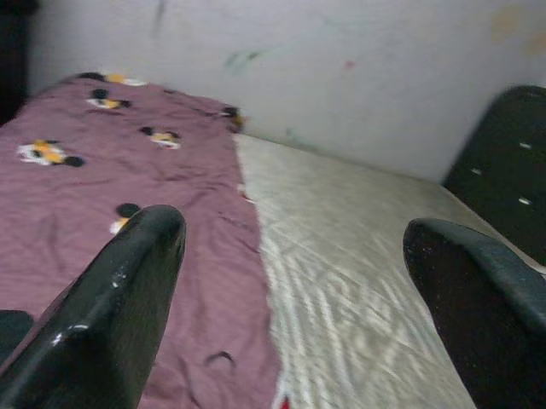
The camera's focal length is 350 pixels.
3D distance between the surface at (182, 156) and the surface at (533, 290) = 100.8 cm
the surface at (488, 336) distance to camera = 6.6 cm
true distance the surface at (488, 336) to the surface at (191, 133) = 117.6 cm
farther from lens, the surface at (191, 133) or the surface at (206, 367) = the surface at (191, 133)
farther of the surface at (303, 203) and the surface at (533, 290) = the surface at (303, 203)
